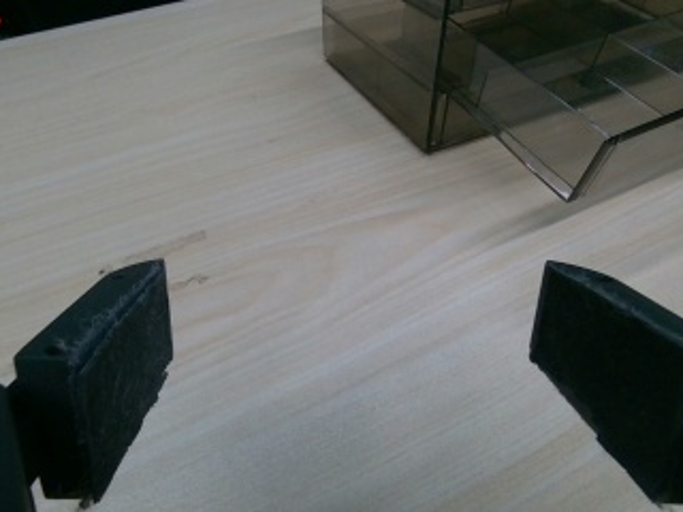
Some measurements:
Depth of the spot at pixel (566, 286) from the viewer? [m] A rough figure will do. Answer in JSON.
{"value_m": 0.09}
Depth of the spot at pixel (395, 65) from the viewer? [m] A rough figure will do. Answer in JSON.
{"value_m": 0.25}
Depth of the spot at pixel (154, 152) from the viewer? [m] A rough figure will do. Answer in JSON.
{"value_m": 0.26}
